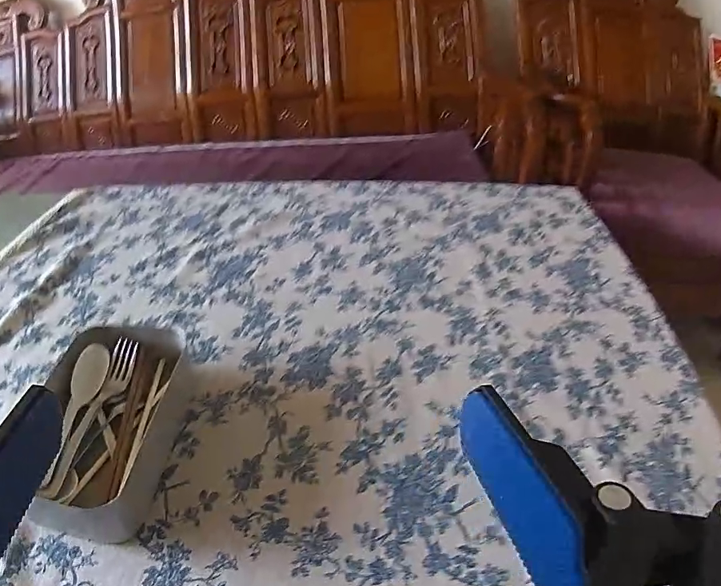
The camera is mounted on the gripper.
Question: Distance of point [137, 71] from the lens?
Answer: 5 ft.

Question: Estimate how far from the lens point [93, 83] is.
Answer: 5 ft.

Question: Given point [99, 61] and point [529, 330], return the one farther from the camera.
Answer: Point [99, 61].

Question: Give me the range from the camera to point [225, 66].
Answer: 4 ft.

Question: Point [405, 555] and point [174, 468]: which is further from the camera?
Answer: Point [174, 468].

